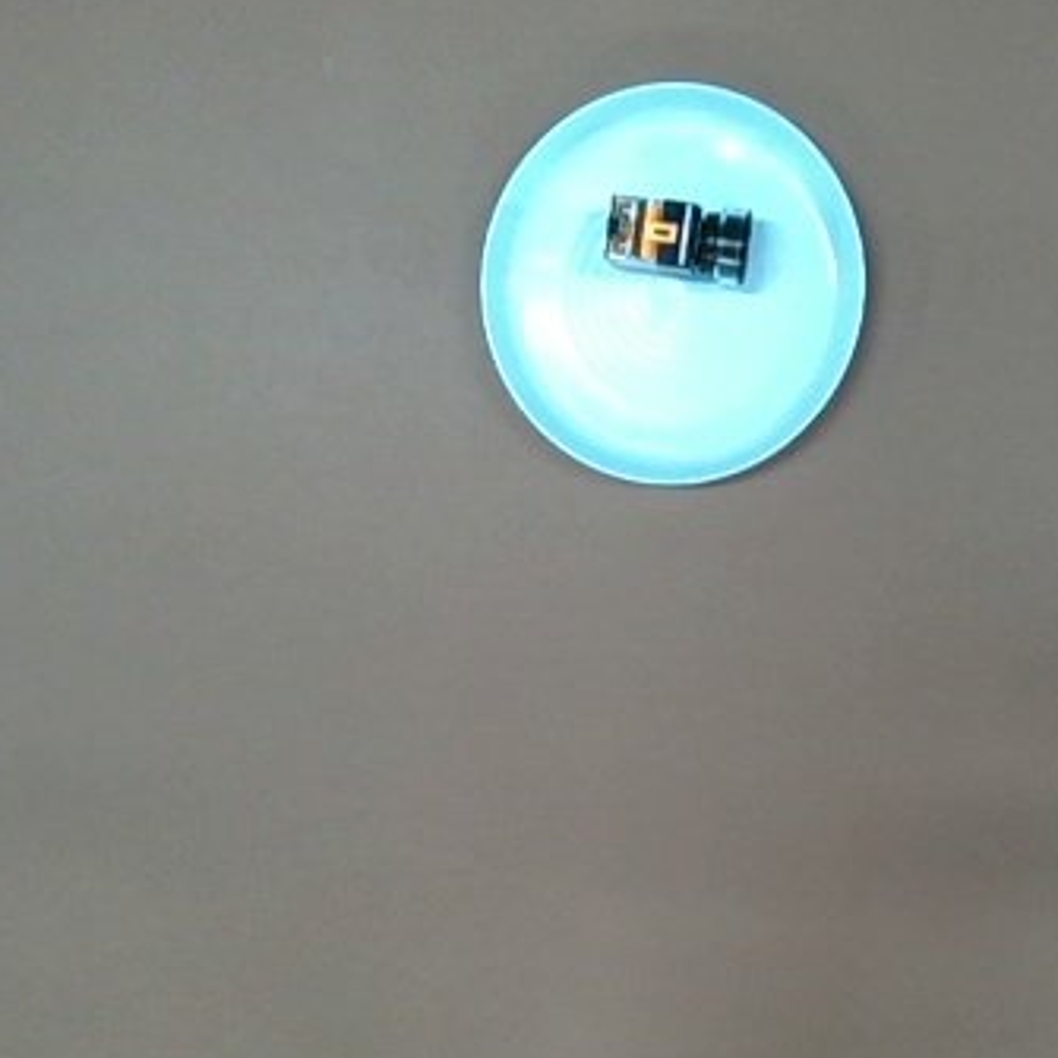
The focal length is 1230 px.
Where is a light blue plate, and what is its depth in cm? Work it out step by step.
Pixel: (664, 380)
Opposite edges: (672, 83), (672, 484)
Size in pixels = 484 − 83 = 401 px
True size ≈ 18.6 cm
Depth = focal length × true size ÷ size in pixels = 1230 × 18.6 ÷ 401 = 57.1 cm
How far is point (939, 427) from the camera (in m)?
0.60
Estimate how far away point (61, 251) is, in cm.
62.5
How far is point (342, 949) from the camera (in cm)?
68.8
